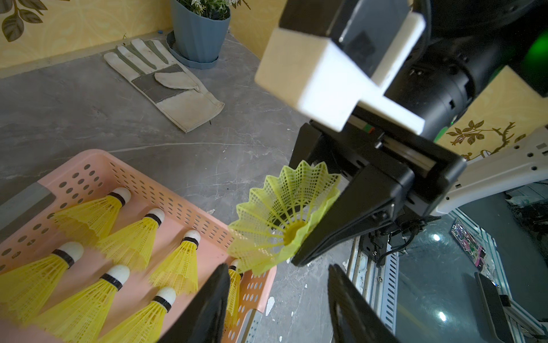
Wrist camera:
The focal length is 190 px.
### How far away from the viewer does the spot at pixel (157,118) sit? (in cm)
40.0 cm

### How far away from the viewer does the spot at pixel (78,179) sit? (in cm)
24.8 cm

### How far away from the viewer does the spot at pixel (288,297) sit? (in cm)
34.4 cm

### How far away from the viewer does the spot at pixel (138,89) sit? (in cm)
41.0 cm

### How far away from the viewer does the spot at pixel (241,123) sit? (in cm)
48.9 cm

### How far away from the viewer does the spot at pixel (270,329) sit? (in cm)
31.0 cm

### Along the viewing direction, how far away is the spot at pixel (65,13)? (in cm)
36.8 cm

